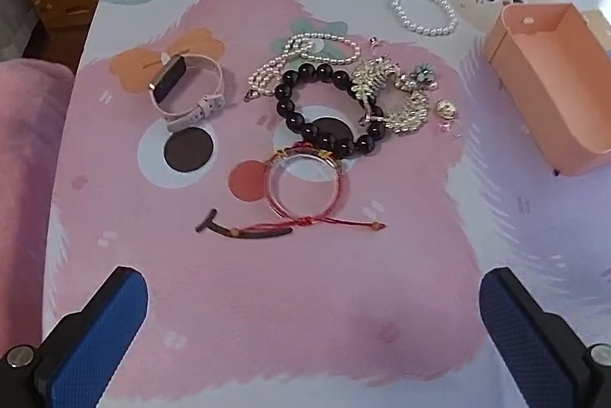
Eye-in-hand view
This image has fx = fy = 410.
[request] From what you can see, is the pale pink watch near 177,67 too wide to fit between fingers opened to 53 millimeters? (Y/N)
[reply] Y.
[request] Does the pale pink watch near 177,67 have to move left or right to be centred horizontally in the picture?
[reply] right
[request] Is the peach jewelry box near 584,118 on the right-hand or left-hand side of the pale pink watch near 177,67 in this picture?
[reply] right
